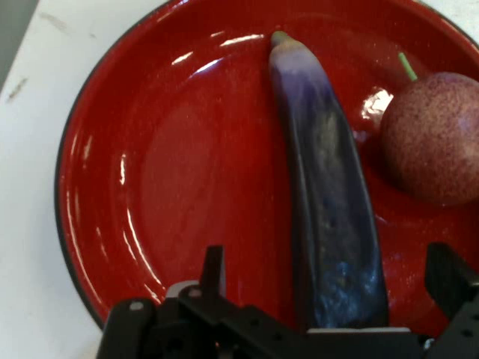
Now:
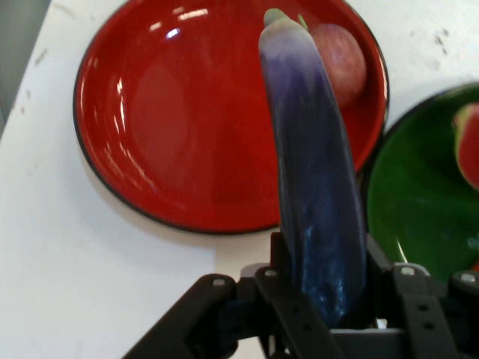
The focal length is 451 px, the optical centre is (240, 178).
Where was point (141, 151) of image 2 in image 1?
[152, 246]
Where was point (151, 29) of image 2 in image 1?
[176, 61]
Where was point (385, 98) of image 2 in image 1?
out of view
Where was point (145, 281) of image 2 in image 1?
out of view
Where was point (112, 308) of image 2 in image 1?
out of view
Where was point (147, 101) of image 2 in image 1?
[164, 167]
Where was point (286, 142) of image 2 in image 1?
moved
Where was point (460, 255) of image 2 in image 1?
out of view
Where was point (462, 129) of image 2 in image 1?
out of view
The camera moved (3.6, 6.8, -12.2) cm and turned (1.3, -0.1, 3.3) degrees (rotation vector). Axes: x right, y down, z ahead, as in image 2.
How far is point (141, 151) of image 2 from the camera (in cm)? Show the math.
Same point in image 1: (152, 246)
Lens distortion: small
With the camera's turn undone = (152, 246) rotated by (-1.3, 0.1, -3.3) degrees = (157, 261)
Parallax in y = 261 - 151 = 110 px
Pixels from centre = 261 - 178 = 83 px
Depth = (focal length · move down - pixels from centre · move ahead) / parallax = (451 · 6.8 - 83 · (-12.2)) / 110 = (3066.8 - (-1012.6)) / 110 = 4079.4 / 110 = 37.1 cm
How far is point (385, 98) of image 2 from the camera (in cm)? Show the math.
Same point in image 1: out of view, so can't triangulate
Estimated depth ≈ 34.0 cm
